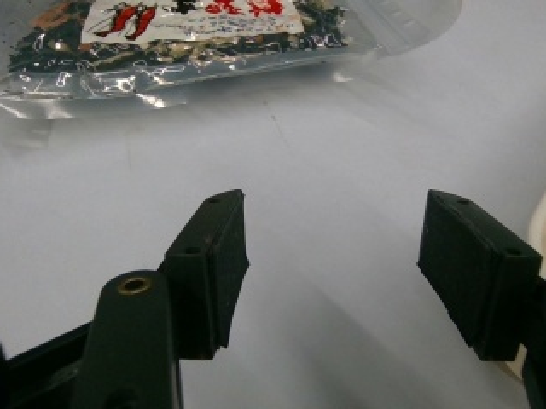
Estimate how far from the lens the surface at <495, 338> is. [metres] 0.071 metres
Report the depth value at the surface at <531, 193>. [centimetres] 15.9 centimetres
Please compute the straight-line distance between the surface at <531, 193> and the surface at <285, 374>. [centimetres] 13.4 centimetres
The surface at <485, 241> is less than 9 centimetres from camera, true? yes
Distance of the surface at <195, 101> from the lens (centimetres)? 20.9 centimetres
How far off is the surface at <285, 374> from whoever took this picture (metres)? 0.122 metres
